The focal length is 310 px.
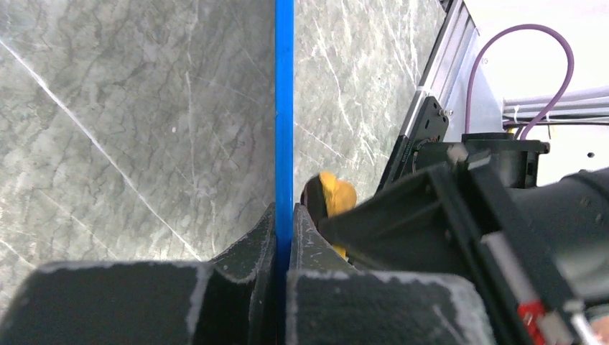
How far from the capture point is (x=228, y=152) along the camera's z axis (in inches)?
10.71

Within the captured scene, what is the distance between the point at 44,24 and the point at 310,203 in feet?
0.658

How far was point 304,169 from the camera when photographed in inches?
12.86

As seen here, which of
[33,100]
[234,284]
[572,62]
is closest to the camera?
[234,284]

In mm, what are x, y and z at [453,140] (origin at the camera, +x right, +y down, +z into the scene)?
(253, -57, 520)

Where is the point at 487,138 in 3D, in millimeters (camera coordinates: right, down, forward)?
(207, -41, 347)

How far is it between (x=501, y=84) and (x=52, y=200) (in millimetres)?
738

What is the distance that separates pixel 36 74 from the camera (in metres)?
0.188

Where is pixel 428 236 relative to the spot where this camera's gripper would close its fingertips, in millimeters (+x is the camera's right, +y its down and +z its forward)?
(73, 16, 16)

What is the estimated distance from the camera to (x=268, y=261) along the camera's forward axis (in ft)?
0.268

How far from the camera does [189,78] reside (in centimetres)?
24.6

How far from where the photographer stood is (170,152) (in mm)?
241

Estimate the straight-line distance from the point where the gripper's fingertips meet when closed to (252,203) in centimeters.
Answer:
14.8

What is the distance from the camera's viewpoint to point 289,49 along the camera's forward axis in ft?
0.306

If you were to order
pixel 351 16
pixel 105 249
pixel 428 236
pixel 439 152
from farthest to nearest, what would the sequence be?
1. pixel 439 152
2. pixel 351 16
3. pixel 105 249
4. pixel 428 236

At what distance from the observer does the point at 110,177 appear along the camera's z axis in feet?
0.712

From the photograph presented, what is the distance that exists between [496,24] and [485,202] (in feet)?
1.773

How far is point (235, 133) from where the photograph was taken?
275 millimetres

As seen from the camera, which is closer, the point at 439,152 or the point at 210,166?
the point at 210,166

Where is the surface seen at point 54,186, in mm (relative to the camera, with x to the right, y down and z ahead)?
(-161, 8, 197)

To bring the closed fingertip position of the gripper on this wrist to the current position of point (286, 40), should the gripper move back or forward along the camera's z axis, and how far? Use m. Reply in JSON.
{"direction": "back", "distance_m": 0.056}

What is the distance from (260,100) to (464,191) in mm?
194

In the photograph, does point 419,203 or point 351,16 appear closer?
point 419,203

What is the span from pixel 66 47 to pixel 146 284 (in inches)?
9.11

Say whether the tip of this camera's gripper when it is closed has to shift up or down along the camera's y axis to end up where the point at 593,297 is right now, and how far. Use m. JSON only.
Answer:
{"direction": "down", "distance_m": 0.032}

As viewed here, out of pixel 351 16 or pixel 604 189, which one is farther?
pixel 351 16

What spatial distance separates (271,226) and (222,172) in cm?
17.2
